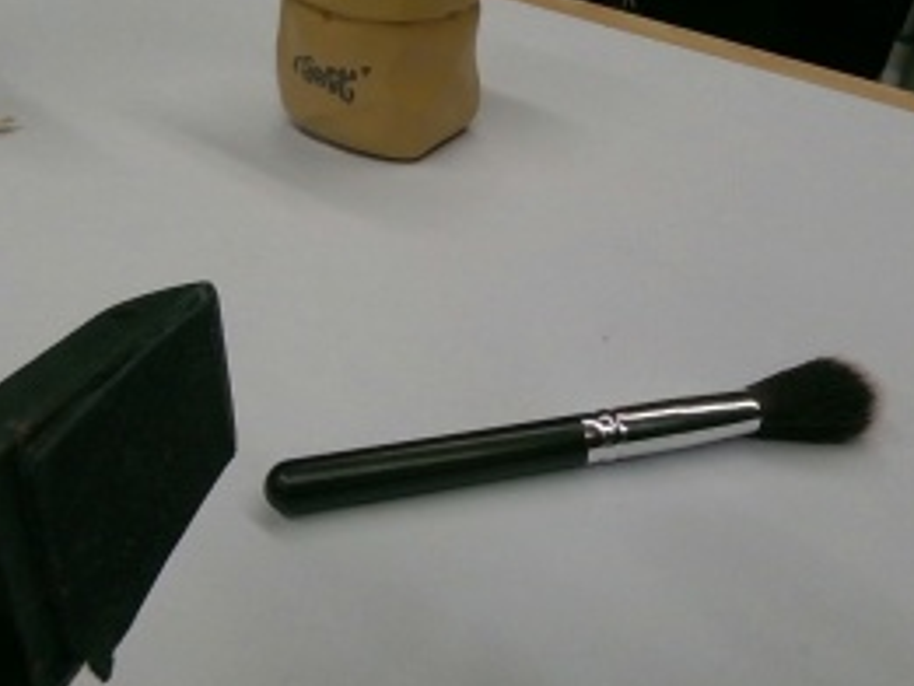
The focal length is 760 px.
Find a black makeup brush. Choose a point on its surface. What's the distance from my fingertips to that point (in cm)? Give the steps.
Where the fingertips would meet: at (590, 323), depth ≈ 11.2 cm
Black makeup brush: at (569, 435), depth ≈ 18.2 cm
Forward = object depth − fingertip depth = 18.2 − 11.2 = 7.0 cm
Right of the fingertips ≈ 0.0 cm
Down from the fingertips ≈ 3.1 cm
Total distance = √(forward² + right² + down²) = √(7.0² + 0.0² + 3.1²) = 7.7 cm
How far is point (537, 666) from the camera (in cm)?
14.9
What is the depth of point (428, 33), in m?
0.283
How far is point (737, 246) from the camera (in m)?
0.280
